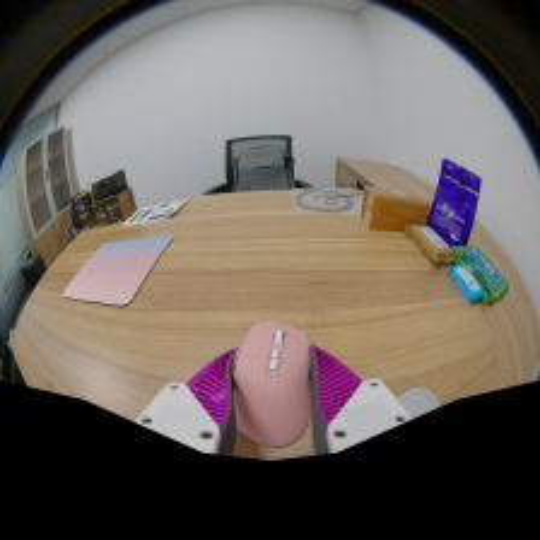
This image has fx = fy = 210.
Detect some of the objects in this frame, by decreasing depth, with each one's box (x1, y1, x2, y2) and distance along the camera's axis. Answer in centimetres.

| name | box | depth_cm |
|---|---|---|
| black office chair | [202, 135, 311, 195] | 108.9 |
| orange box | [362, 186, 432, 231] | 36.9 |
| pink and blue mousepad | [63, 236, 174, 306] | 33.6 |
| yellow snack package | [405, 224, 456, 265] | 31.4 |
| round white lid | [398, 388, 441, 417] | 13.7 |

